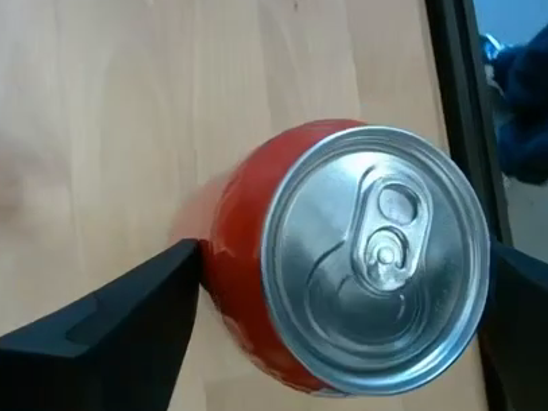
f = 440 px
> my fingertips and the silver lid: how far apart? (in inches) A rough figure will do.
1 inch.
